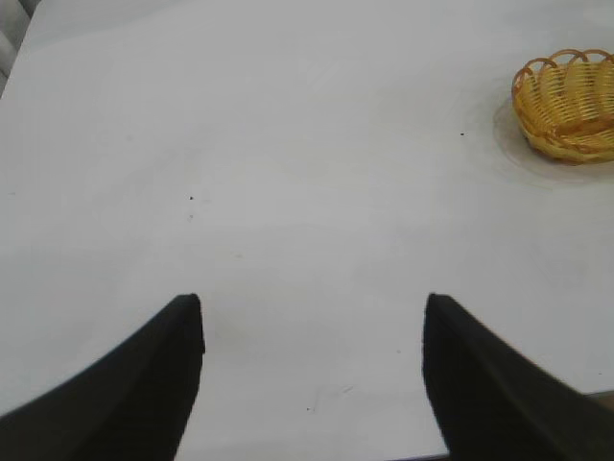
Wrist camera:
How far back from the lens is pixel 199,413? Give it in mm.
333 mm.
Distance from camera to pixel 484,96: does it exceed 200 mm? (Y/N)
Y
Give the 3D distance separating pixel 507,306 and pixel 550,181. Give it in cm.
13.2 cm
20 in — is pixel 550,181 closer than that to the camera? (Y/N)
Y
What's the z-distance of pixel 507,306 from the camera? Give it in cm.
It's about 37.0 cm away.
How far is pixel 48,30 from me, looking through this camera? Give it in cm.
That's 57.0 cm.
